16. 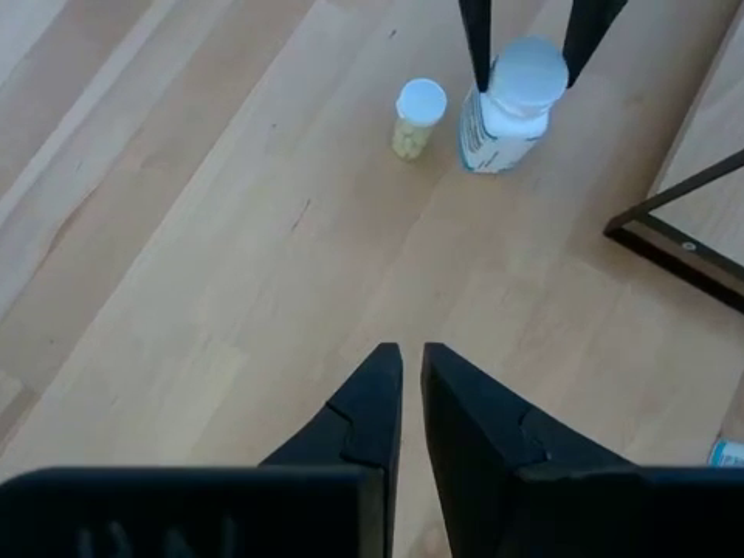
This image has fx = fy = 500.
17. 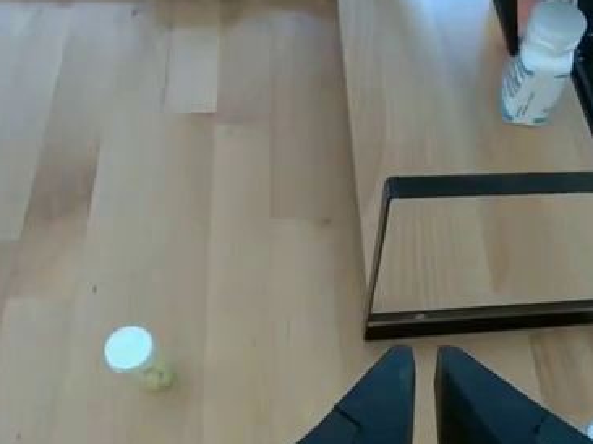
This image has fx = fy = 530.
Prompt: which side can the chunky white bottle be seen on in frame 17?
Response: right

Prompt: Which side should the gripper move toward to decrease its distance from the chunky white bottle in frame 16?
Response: right

